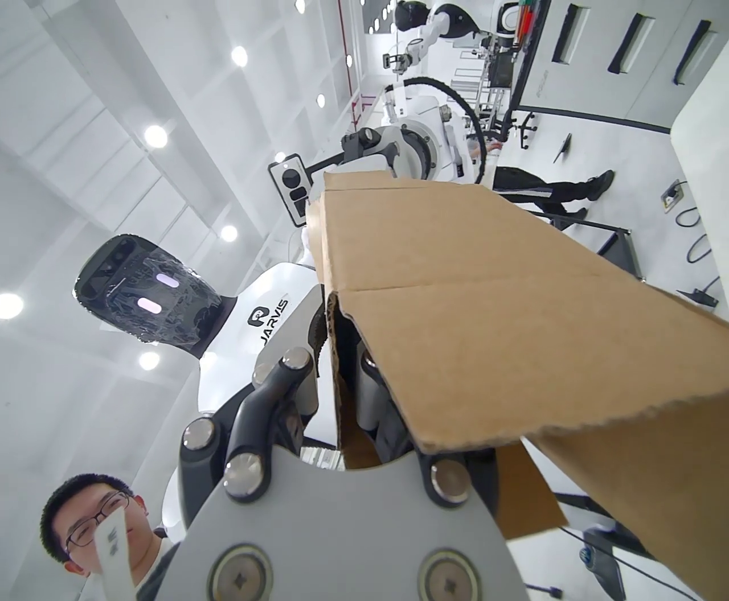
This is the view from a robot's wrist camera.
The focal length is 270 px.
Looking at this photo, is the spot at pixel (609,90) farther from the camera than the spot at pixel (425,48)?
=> no
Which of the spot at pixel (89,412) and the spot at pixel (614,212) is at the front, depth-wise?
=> the spot at pixel (614,212)
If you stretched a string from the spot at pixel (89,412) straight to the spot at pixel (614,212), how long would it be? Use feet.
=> 19.3ft
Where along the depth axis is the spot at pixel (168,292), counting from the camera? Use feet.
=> 1.5ft
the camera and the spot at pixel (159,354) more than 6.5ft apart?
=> yes
